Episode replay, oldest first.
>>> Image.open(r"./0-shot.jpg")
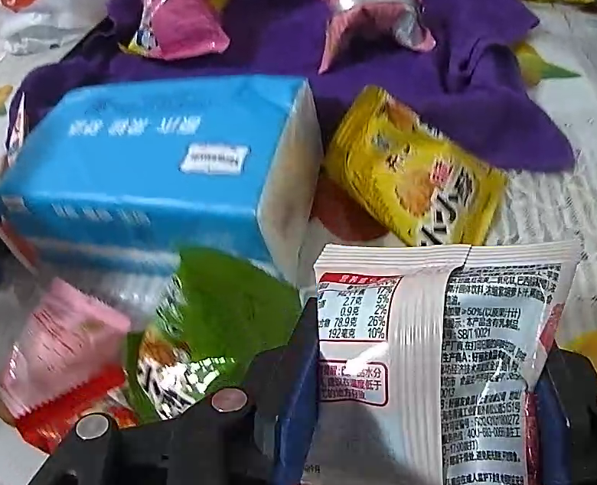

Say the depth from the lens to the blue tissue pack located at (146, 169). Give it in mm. 185 millimeters
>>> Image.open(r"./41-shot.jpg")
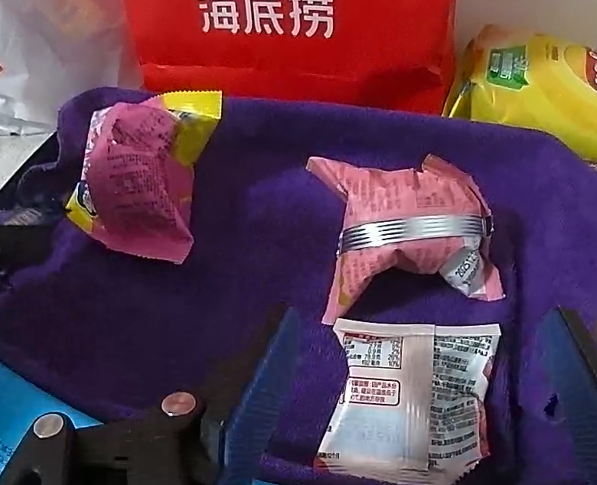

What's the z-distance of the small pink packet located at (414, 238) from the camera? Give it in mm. 179 millimeters
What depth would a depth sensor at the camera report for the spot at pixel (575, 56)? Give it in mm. 266 millimeters
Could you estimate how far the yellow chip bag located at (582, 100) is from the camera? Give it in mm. 247 millimeters
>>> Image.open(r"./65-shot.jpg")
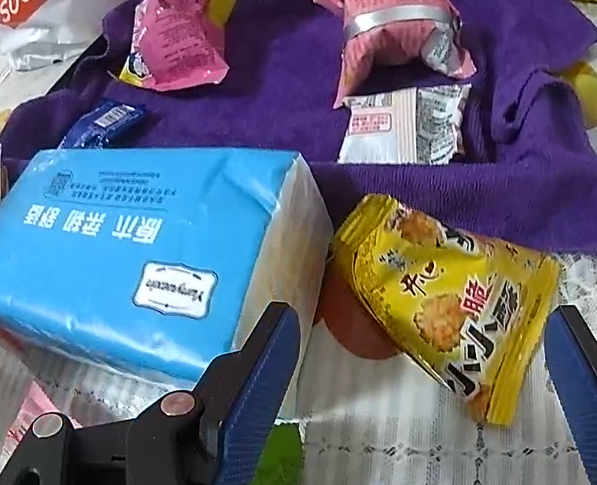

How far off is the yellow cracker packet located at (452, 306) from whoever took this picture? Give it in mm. 137 millimeters
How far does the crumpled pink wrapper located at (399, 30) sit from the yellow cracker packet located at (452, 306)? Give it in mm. 153 millimeters
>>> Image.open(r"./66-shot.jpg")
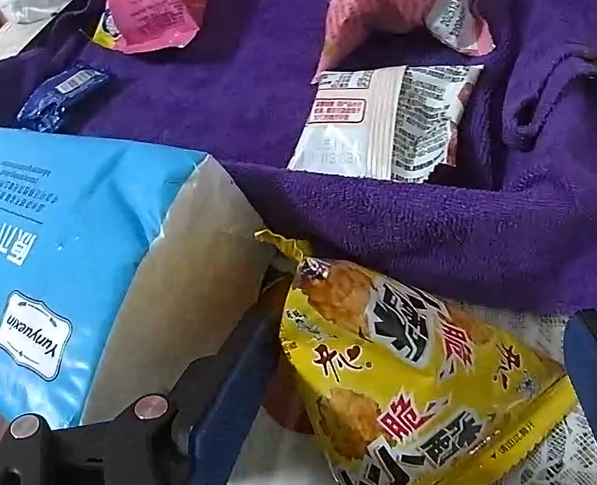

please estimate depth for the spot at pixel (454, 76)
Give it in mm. 153 millimeters
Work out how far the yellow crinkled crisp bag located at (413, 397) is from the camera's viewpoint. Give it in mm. 92 millimeters
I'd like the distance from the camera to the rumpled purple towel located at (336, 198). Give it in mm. 126 millimeters
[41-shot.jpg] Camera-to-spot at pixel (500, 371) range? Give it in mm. 164 millimeters
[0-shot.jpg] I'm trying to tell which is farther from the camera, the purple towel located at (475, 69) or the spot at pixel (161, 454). the purple towel located at (475, 69)
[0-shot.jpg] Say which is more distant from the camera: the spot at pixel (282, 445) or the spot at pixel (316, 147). the spot at pixel (316, 147)
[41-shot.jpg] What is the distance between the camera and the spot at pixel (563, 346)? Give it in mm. 89 millimeters
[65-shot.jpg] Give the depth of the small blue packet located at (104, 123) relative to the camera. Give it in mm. 284 millimeters
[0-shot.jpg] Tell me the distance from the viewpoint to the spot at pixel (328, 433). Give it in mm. 98 millimeters
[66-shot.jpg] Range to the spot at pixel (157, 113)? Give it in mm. 225 millimeters
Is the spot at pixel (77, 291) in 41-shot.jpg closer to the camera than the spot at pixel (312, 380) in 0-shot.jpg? no
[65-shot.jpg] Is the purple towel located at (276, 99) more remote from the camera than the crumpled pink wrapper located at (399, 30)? yes
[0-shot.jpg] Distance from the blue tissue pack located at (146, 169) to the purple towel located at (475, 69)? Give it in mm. 177 millimeters
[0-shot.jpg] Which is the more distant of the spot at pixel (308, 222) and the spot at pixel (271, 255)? the spot at pixel (308, 222)
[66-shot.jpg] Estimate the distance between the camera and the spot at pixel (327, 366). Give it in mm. 95 millimeters
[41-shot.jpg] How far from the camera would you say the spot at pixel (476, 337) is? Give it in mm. 170 millimeters
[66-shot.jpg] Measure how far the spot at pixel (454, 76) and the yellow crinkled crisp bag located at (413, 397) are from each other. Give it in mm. 115 millimeters
